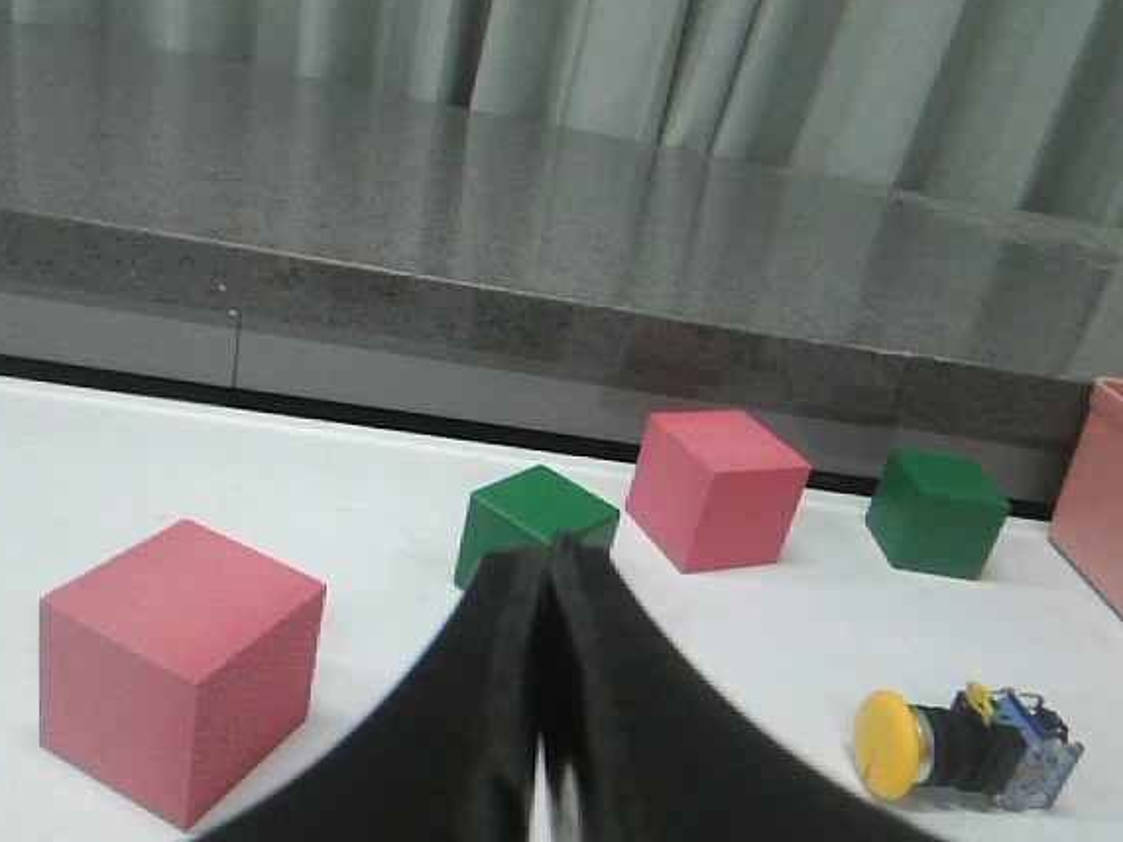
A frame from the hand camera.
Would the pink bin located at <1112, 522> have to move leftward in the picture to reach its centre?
yes
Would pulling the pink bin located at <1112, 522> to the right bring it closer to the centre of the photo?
no
